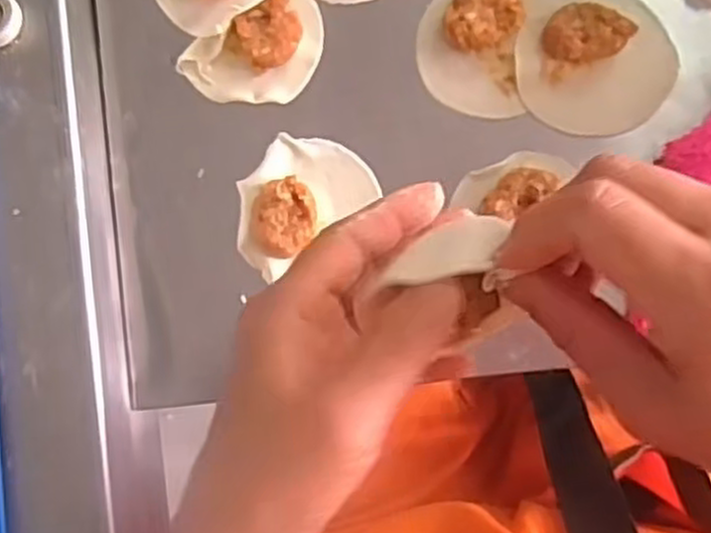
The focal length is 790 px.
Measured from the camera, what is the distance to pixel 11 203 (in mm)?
402

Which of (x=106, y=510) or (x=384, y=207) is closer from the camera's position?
(x=384, y=207)

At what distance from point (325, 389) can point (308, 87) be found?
0.820 feet

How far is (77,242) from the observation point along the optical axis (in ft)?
1.32

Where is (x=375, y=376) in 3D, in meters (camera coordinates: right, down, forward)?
(0.005, 0.033, 0.245)

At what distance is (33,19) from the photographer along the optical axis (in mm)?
405

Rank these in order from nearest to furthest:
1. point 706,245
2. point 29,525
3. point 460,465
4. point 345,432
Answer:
point 706,245
point 345,432
point 29,525
point 460,465

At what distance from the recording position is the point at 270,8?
43.5 centimetres

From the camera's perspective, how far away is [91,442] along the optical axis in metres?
0.40

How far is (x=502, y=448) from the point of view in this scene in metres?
0.53

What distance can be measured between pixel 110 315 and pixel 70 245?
0.05 m

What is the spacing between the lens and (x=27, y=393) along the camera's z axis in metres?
0.40

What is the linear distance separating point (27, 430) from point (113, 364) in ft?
0.18

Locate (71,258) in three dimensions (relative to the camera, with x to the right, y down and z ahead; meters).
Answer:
(-0.150, -0.005, 0.402)

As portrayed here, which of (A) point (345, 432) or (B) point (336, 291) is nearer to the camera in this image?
(A) point (345, 432)

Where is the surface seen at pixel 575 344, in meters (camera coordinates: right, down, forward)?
(0.066, 0.023, 0.252)

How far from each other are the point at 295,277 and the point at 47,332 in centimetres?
19.3

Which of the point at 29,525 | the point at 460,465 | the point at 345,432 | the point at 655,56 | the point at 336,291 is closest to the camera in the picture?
the point at 345,432

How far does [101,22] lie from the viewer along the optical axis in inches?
17.77

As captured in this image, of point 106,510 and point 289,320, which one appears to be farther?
point 106,510

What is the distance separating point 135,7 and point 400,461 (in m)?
0.32

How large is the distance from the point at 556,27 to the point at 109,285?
282mm

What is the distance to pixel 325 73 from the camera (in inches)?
17.75
